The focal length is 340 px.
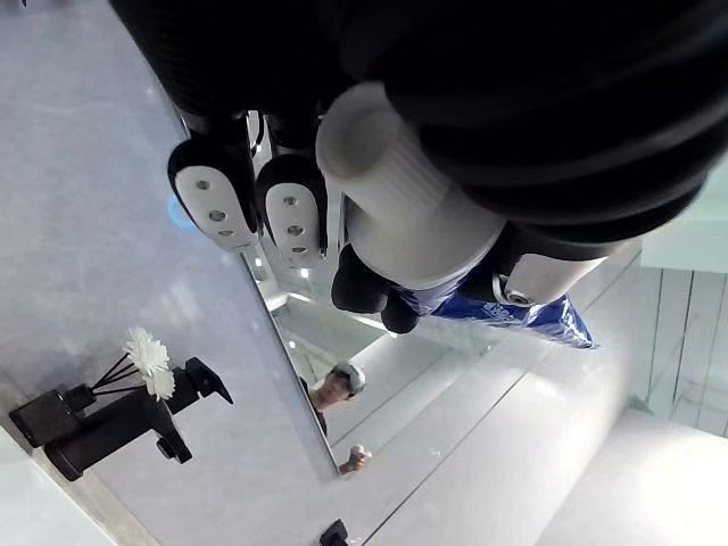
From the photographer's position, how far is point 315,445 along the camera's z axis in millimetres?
591

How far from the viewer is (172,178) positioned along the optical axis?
9.1 cm

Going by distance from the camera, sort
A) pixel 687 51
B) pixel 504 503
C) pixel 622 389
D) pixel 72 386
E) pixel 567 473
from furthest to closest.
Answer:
pixel 622 389 → pixel 567 473 → pixel 504 503 → pixel 72 386 → pixel 687 51

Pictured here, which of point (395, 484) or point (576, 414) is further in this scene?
point (576, 414)

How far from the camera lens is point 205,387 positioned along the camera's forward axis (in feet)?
1.321

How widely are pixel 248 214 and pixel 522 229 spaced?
0.079 metres

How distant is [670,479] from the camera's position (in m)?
1.132

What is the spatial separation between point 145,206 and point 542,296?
16.83 inches

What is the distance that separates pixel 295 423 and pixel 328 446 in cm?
10.0

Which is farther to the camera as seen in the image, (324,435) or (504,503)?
(504,503)

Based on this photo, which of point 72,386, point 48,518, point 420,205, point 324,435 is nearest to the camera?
point 420,205

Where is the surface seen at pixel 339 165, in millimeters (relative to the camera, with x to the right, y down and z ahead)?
(-6, -23, 66)

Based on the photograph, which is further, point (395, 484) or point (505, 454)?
point (505, 454)

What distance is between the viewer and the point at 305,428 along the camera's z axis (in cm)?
57.1

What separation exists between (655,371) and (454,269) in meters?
1.946

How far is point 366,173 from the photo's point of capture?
0.064 meters

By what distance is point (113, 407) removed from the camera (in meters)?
0.339

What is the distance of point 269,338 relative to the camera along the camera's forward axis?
50.2 centimetres

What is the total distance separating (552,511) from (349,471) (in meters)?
0.896

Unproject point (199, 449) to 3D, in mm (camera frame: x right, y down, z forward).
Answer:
(-232, 224, 462)

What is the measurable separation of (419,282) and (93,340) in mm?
429

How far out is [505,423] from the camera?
984 millimetres

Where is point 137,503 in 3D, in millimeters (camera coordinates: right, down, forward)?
(-290, 271, 423)
